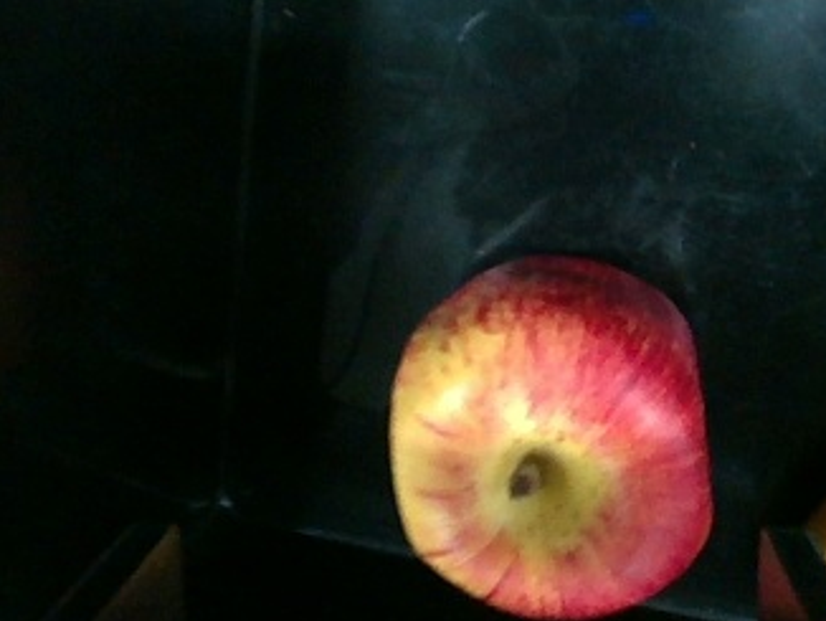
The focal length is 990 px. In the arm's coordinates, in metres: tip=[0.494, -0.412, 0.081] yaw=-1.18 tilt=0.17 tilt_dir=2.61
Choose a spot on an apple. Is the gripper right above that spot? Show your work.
Apple: pixel (551, 454)
Going straight down, the gripper lands at: (494, 516)
Offset right in the image: about 0.010 m
Offset up in the image: about 0.012 m
Image right, in the arm's axes = (cos(yaw), sin(yaw)) = (cos(-1.18), sin(-1.18)) = (0.381, -0.925)
Image up, in the arm's axes = (-sin(yaw), cos(yaw)) = (0.925, 0.381)
Move = offset right * image right + offset up * image up = 0.010 * (0.381, -0.925) + 0.012 * (0.925, 0.381) = (0.015, -0.005) m
Target = tip + move = (0.494, -0.412) + (0.015, -0.005) = (0.509, -0.417) m
Distance to move = sqrt(0.015^2 + (-0.005)^2) = 0.016 m
Lined up (within 0.02 m)? 0.016 < 0.02, so yes
